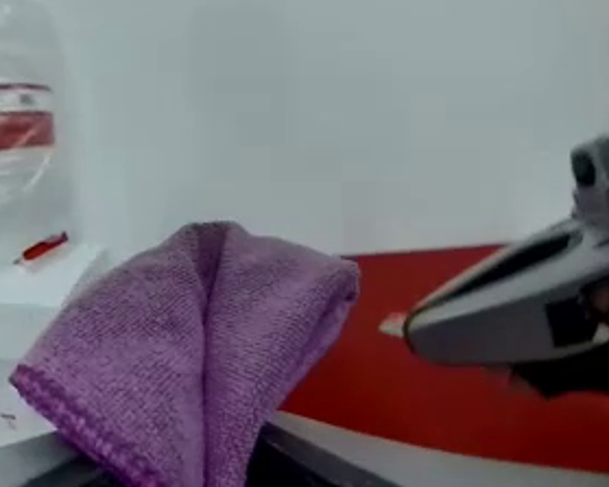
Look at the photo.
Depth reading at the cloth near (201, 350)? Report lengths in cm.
9.1 centimetres
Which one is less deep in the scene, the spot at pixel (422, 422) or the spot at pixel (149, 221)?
the spot at pixel (422, 422)
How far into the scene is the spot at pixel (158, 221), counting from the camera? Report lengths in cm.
69.7 centimetres
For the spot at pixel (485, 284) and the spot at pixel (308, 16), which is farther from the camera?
the spot at pixel (308, 16)
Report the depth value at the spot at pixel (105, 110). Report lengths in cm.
59.0 centimetres
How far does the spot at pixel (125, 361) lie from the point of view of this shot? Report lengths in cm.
6.9 centimetres
